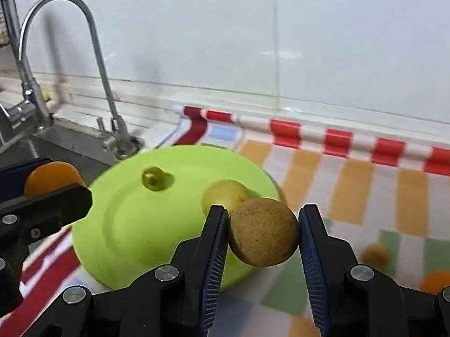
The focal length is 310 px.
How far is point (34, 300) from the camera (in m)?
0.211
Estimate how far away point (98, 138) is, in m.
0.494
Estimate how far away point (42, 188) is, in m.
0.129
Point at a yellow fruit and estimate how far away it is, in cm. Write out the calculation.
Location: (226, 195)
Opposite edges: (201, 198), (250, 194)
Apparent span = √((250 − 201)² + (198 − 194)²) = 49 px
Real span ≈ 4.6 cm
Distance = focal length × real span ÷ apparent span = 310 × 4.6 ÷ 49 = 29.1 cm
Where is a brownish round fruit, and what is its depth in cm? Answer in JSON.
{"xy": [265, 231], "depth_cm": 11.0}
